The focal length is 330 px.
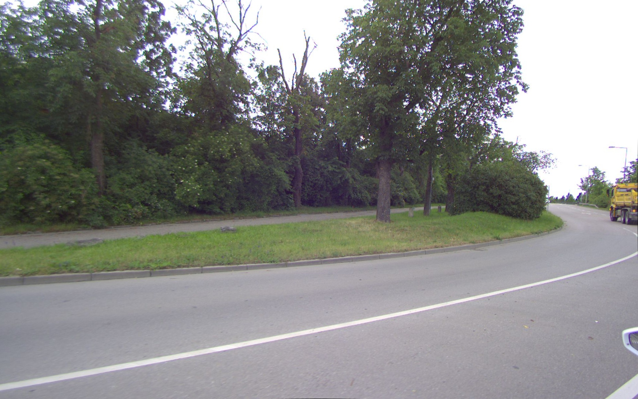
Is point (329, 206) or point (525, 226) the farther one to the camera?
point (329, 206)

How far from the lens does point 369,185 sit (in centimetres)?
3270

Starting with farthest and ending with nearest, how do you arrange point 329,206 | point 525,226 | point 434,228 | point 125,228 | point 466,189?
point 329,206 → point 466,189 → point 525,226 → point 434,228 → point 125,228

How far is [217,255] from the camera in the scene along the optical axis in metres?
7.92

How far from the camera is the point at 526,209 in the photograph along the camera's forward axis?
2231cm

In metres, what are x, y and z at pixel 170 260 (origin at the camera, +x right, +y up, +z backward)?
(-3.31, -1.24, -7.19)

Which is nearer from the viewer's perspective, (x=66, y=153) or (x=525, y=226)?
(x=66, y=153)

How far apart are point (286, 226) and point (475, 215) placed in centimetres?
1124

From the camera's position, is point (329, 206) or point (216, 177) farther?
point (329, 206)

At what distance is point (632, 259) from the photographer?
953 cm

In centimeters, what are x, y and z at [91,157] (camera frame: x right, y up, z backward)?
(-979, 183, -1396)

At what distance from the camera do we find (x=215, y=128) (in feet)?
58.8

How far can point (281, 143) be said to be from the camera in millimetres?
23103

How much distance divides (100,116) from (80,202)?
3350 mm

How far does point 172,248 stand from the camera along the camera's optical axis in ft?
26.9

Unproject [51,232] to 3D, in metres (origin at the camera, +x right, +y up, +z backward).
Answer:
(-9.22, -1.01, -11.18)

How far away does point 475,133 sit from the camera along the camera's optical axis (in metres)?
18.5

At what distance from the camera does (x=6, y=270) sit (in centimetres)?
591

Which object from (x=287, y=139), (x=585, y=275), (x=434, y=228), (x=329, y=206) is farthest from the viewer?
(x=329, y=206)

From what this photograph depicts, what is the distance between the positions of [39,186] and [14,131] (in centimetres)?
327

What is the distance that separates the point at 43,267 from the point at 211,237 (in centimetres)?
395

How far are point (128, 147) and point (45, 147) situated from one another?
5.11 metres

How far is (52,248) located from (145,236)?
2.18 metres
